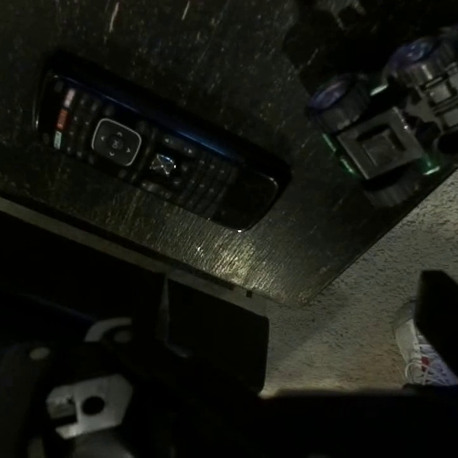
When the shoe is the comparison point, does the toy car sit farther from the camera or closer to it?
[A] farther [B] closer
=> B
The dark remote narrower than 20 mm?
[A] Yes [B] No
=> B
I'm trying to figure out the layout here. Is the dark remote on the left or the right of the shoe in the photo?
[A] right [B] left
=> B
